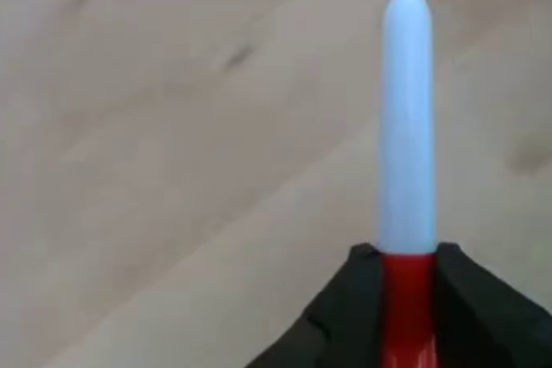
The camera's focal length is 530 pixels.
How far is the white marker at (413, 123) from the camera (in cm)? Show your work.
Real span: about 1.1 cm
Opposite edges: (383, 123), (433, 123)
Span in the image = 433 - 383 = 50 px
Distance from the camera = focal length * real span / span in the image = 530 * 1.1 / 50 = 11.7 cm
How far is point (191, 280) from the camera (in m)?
0.157
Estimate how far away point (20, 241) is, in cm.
15.2
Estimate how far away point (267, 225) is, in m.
0.162
